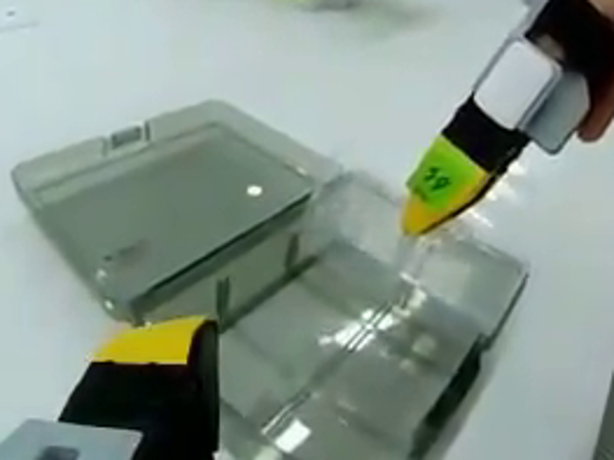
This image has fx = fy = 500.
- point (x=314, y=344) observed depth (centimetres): 24.4
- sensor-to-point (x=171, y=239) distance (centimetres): 24.1
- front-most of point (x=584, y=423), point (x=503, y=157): point (x=503, y=157)
